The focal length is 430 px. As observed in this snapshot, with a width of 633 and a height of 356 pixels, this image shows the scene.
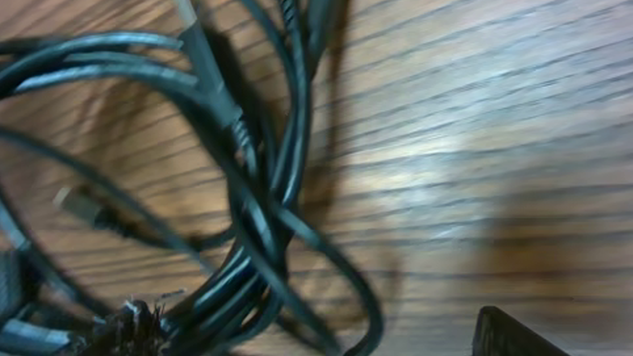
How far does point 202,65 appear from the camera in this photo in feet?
0.423

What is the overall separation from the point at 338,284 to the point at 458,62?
0.080 metres

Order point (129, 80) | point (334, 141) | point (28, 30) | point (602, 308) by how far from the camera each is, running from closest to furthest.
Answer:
point (602, 308), point (334, 141), point (129, 80), point (28, 30)

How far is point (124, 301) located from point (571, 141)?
17.4cm

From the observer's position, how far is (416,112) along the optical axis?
0.133 meters

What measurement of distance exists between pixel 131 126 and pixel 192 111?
0.186 ft

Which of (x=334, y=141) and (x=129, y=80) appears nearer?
(x=334, y=141)

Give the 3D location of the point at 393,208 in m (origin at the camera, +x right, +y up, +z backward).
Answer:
(0.024, -0.010, -0.136)

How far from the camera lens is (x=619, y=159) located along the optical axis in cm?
11.2

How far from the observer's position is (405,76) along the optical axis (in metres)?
0.134

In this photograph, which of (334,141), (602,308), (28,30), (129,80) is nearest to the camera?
(602,308)

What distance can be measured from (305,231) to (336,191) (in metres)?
0.024

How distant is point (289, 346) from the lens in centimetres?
14.9

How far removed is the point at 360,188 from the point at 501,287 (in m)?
0.051

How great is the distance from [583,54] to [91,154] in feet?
0.616

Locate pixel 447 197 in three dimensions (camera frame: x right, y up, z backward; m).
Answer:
(0.040, -0.006, -0.129)

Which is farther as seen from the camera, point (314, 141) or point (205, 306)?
point (314, 141)

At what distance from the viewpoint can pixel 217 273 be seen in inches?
5.02

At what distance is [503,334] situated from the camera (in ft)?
0.263

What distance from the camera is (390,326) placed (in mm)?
135

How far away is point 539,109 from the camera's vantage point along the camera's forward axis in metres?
0.119

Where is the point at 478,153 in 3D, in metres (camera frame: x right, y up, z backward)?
(0.048, 0.007, -0.126)

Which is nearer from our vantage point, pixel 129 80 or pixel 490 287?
pixel 490 287
